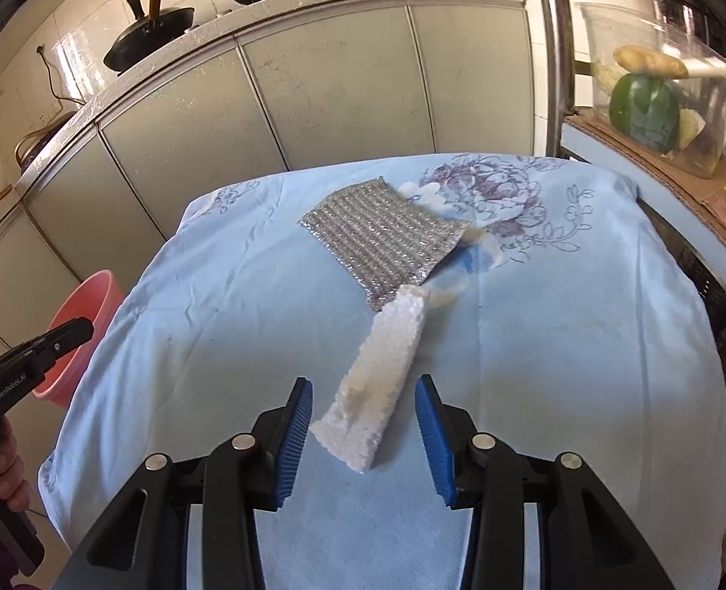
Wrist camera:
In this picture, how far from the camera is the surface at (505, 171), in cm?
24.4
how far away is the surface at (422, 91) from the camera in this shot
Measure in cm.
64.1
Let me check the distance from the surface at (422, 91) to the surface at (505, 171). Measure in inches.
22.3
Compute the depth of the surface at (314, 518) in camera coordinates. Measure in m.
0.114
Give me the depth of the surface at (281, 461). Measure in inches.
2.8
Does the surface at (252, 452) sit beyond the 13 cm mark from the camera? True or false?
False.
